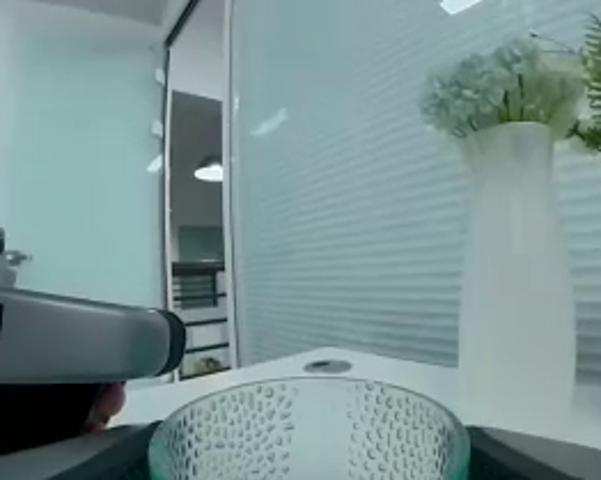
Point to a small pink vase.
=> I don't see the small pink vase anywhere in the frame.
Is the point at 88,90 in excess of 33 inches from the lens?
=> Yes.
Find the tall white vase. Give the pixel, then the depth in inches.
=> 514,269, 8.6 inches
